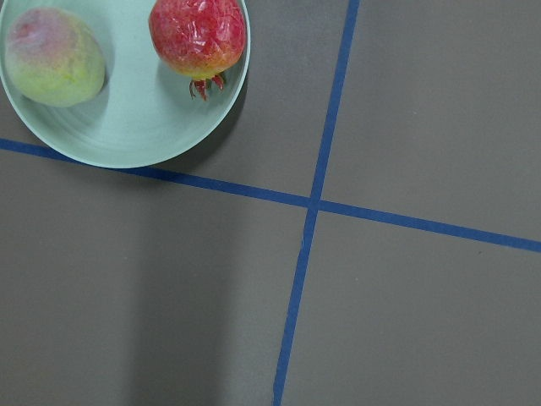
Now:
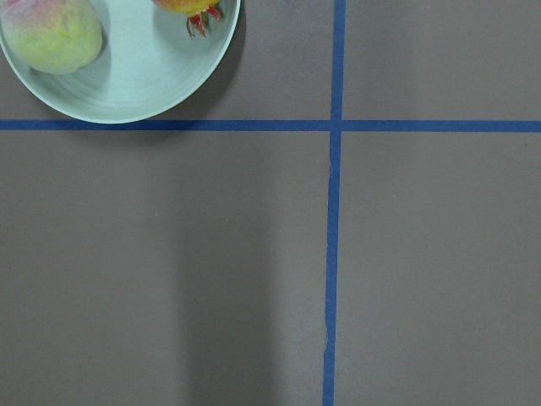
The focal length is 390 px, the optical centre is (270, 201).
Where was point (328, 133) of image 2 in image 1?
[305, 209]
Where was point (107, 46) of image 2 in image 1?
[107, 86]
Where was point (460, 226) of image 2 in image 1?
[411, 316]
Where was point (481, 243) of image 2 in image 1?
[427, 335]
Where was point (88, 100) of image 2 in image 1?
[77, 134]
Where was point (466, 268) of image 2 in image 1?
[410, 356]
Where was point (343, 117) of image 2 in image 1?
[322, 198]
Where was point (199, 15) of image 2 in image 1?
[204, 81]
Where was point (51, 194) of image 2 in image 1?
[20, 219]
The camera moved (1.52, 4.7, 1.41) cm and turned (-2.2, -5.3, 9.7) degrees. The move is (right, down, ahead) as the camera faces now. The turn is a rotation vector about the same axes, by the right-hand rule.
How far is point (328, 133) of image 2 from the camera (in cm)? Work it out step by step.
Match in image 1: (305, 209)
Lens distortion: small
With the camera's turn undone = (305, 209) rotated by (2.2, 5.3, -9.7) degrees = (341, 185)
Parallax in y = 185 - 133 = 52 px
Pixels from centre = 185 - 201 = -16 px
Depth = (focal length * move down - pixels from centre * move ahead) / parallax = (390 * 4.7 - (-16) * 1.41) / 52 = (1833 - (-22.56)) / 52 = 1855.56 / 52 = 35.7 cm
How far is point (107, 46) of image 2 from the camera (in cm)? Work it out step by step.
Match in image 1: (107, 86)
Lens distortion: small
With the camera's turn undone = (107, 86) rotated by (2.2, 5.3, -9.7) degrees = (129, 100)
Parallax in y = 100 - 46 = 54 px
Pixels from centre = 100 - 201 = -101 px
Depth = (focal length * move down - pixels from centre * move ahead) / parallax = (390 * 4.7 - (-101) * 1.41) / 54 = (1833 - (-142.41)) / 54 = 1975.41 / 54 = 36.6 cm
